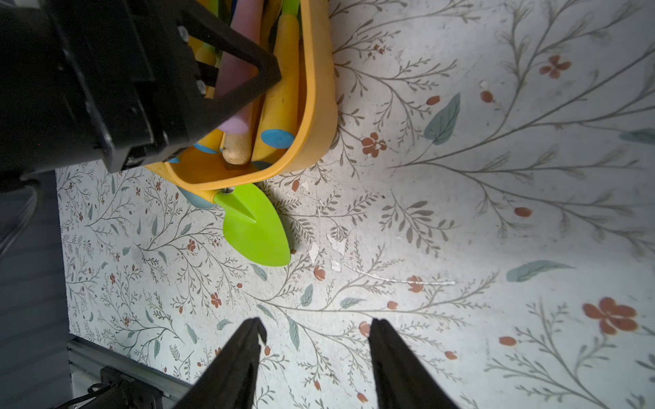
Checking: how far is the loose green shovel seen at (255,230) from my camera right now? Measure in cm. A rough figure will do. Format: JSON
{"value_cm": 25}

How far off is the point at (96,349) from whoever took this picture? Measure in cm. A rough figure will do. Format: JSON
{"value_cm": 47}

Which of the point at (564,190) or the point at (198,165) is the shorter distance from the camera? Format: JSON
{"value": "point at (564,190)"}

